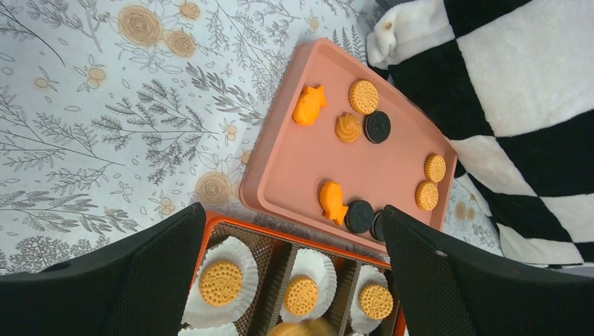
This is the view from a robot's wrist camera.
- In the camera image, if the gripper moves a little to the left, is it moving away from or toward the black cookie at (376, 122)?
= away from
- If things can only be pushed rightward in the camera's view, which of the orange cookie at (221, 279) or the black cookie at (376, 122) should be pushed to widen the gap between them?
= the black cookie
